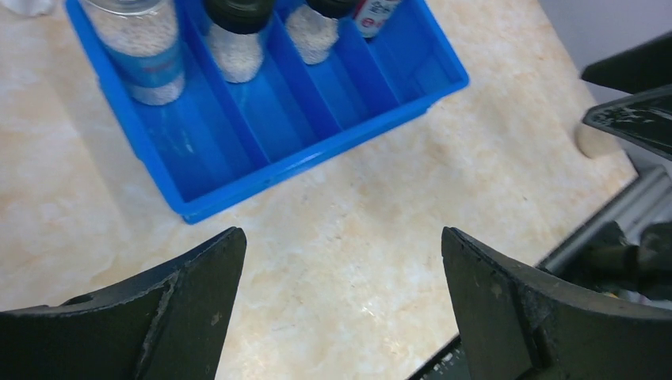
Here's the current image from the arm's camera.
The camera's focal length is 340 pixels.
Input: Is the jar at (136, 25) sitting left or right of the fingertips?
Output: left
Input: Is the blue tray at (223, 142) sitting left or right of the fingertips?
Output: left
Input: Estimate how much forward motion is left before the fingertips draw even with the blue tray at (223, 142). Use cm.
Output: 18.9 cm
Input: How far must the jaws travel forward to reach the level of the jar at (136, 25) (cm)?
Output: 15.2 cm
